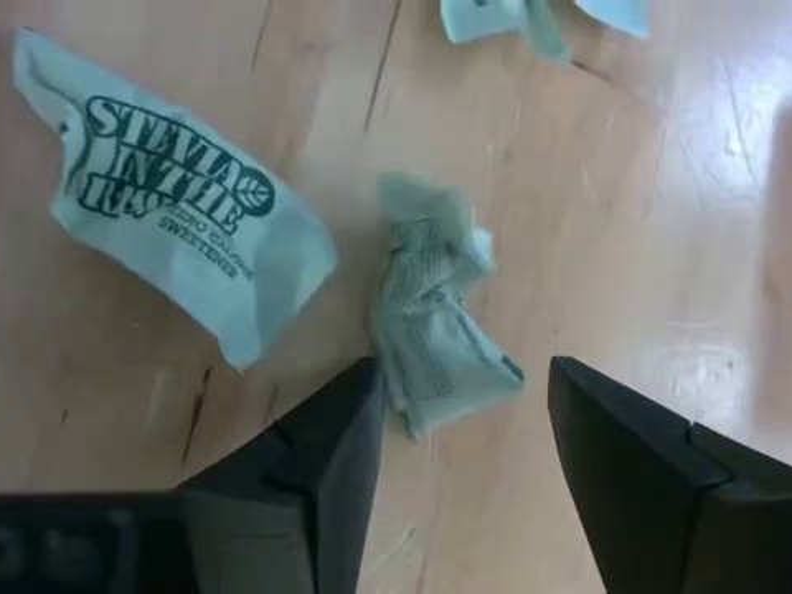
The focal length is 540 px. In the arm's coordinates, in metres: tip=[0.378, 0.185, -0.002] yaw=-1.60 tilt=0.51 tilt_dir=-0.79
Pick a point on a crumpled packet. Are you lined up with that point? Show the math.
Crumpled packet: pixel (433, 330)
Where the gripper would land: (477, 385)
Gap right in the image ≈ -0.010 m
Gap up in the image ≈ 0.012 m
Image right, in the arm's axes = (cos(yaw), sin(yaw)) = (cos(-1.60), sin(-1.60)) = (-0.029, -1.000)
Image up, in the arm's axes = (-sin(yaw), cos(yaw)) = (1.000, -0.029)
Move = gap right × image right + gap up × image up = -0.010 × (-0.029, -1.000) + 0.012 × (1.000, -0.029) = (0.012, 0.010) m
Goal = tip + move = (0.378, 0.185) + (0.012, 0.010) = (0.390, 0.195) m
Distance to move = √(0.012² + 0.010²) = 0.016 m
Lined up (within 0.02 m)? 0.016 < 0.02, so yes
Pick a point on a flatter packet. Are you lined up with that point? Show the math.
Flatter packet: pixel (175, 182)
Where the gripper would land: (477, 385)
Gap right in the image ≈ -0.056 m
Gap up in the image ≈ 0.035 m
Image right, in the arm's axes = (cos(yaw), sin(yaw)) = (cos(-1.60), sin(-1.60)) = (-0.029, -1.000)
Image up, in the arm's axes = (-sin(yaw), cos(yaw)) = (1.000, -0.029)
Move = gap right × image right + gap up × image up = -0.056 × (-0.029, -1.000) + 0.035 × (1.000, -0.029) = (0.037, 0.055) m
Goal = tip + move = (0.378, 0.185) + (0.037, 0.055) = (0.415, 0.240) m
Distance to move = √(0.037² + 0.055²) = 0.066 m
Lined up (within 0.02 m)? 0.066 ≥ 0.02, so no
